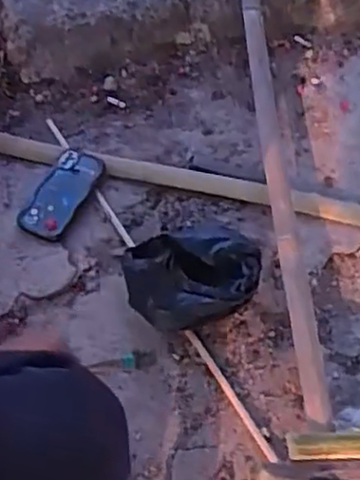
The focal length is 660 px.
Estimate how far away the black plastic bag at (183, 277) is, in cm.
96.7
